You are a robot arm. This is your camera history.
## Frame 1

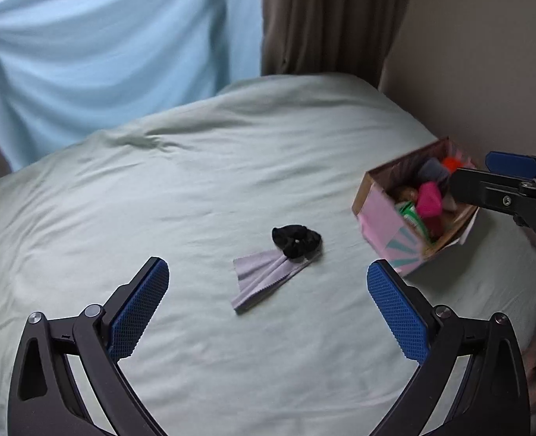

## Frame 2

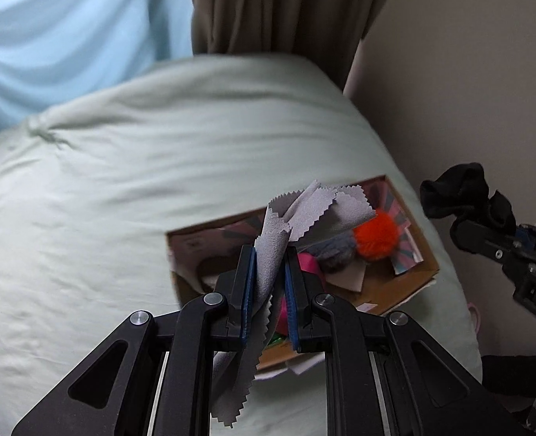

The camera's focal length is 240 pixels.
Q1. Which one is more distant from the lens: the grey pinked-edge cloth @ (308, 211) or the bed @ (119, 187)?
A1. bed

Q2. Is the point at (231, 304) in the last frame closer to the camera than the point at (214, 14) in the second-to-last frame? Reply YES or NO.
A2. YES.

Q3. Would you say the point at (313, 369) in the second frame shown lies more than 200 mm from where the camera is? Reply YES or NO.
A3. YES.

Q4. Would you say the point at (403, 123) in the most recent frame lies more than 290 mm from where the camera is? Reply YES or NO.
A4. YES.

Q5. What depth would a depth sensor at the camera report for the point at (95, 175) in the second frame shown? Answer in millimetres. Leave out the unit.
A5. 403

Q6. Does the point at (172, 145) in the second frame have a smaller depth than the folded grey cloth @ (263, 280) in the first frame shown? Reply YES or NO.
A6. NO.

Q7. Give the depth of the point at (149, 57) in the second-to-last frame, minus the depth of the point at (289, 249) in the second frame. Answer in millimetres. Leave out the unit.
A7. 534

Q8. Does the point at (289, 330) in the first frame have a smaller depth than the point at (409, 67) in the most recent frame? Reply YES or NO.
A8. YES.

